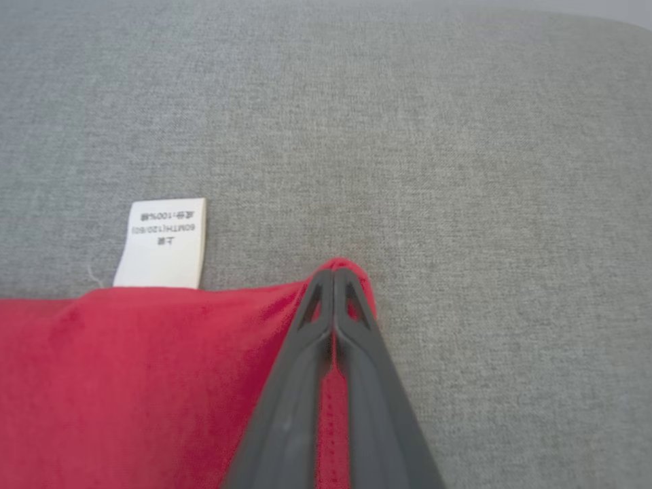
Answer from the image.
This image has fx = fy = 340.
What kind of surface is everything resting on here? A grey woven fabric surface
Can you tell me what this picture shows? A dark grey gripper is closed in on the corner of a piece of red cloth with a white tag, lying on grey fabric.
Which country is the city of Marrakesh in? Morocco
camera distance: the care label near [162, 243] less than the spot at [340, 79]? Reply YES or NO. YES
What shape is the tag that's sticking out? The tag is roughly rectangular.
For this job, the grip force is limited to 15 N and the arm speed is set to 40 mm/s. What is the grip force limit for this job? The grip force limit is 15 N.
